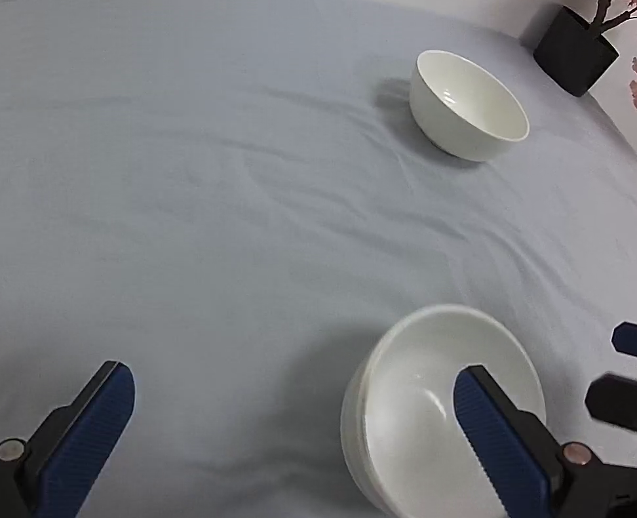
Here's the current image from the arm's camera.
[request] What depth would a depth sensor at the camera report for the grey tablecloth near (158, 189)? Answer in m. Answer "N/A" if you can't see it.
[reply] Somewhere near 0.215 meters.
[request] farther from camera: pixel (599, 248) or pixel (556, 326)?
[reply] My answer is pixel (599, 248).
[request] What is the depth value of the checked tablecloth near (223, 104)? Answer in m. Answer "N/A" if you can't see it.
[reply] N/A
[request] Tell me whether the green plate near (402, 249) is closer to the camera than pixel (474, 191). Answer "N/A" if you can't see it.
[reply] N/A
